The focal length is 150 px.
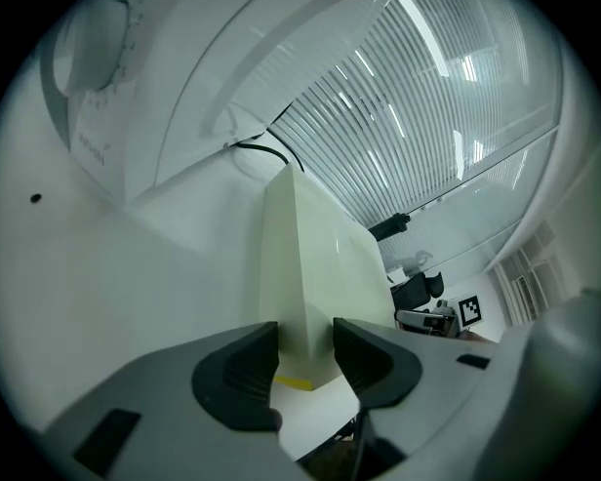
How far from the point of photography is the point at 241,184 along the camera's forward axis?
189mm

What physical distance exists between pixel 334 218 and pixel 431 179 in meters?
0.653

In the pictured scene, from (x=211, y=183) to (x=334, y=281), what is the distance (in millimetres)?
170

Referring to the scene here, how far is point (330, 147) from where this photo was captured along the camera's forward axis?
0.419 meters

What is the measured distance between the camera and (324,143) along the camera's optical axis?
16.11 inches

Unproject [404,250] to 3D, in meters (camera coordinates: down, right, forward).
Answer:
(0.063, 0.718, 0.892)

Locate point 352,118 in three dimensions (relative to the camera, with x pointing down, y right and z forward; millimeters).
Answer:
(-359, 151, 349)

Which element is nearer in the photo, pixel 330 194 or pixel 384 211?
pixel 330 194

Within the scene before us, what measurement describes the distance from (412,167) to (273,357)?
2.267ft

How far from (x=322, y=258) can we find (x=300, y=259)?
25mm

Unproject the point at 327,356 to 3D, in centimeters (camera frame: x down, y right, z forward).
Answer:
(8.8, 2.0, 9.3)

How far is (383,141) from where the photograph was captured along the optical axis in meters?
0.398

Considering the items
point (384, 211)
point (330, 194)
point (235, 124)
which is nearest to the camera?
point (235, 124)

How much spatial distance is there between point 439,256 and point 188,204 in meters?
1.618

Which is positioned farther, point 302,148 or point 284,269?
point 302,148

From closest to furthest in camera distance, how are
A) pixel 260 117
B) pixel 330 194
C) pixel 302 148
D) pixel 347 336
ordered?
pixel 347 336 → pixel 260 117 → pixel 302 148 → pixel 330 194

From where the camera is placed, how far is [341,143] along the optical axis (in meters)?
0.410

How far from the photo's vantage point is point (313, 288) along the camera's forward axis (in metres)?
0.110

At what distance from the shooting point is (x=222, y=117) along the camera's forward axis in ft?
0.309

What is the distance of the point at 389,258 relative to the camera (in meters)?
0.956

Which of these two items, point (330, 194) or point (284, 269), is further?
point (330, 194)

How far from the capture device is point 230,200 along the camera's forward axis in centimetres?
16.4

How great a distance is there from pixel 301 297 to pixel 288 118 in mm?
453
